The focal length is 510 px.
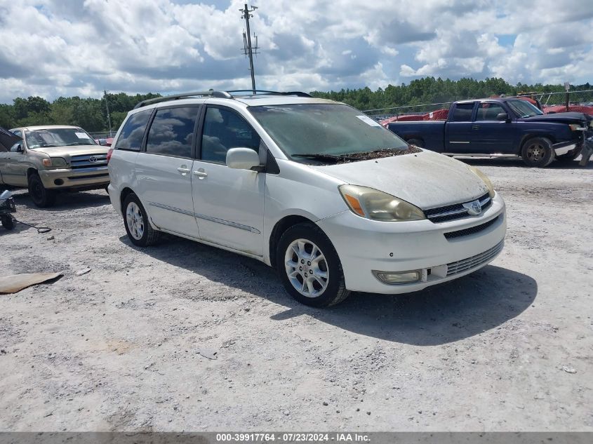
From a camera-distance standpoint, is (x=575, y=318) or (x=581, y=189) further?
(x=581, y=189)

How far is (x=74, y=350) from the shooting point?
13.1 ft

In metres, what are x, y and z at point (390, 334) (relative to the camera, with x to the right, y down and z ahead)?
(0.71, 0.86, 3.91)

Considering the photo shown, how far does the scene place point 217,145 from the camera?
5.29 meters

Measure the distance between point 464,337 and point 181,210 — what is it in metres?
3.33

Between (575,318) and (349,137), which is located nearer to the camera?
(575,318)

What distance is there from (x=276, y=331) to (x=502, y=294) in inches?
79.9

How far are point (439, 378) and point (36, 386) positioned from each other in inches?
106

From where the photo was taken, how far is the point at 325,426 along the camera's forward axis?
2.85 meters

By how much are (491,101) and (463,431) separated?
40.4ft

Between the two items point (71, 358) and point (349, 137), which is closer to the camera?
point (71, 358)

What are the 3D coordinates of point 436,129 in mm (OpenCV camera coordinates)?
(3843, -2549, 14164)

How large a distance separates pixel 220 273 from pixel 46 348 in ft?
6.48

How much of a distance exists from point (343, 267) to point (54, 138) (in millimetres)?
10167

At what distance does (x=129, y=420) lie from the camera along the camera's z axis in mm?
3031

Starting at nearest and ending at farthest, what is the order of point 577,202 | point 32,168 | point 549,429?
point 549,429 → point 577,202 → point 32,168

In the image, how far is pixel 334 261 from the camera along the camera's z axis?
4.11 meters

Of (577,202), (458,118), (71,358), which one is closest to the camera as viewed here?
(71,358)

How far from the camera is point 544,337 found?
3.67 meters

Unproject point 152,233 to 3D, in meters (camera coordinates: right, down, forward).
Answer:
(-1.85, 0.14, 6.62)

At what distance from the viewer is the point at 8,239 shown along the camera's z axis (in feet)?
26.7

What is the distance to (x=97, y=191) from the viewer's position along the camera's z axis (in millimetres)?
13422

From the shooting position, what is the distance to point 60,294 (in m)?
5.29
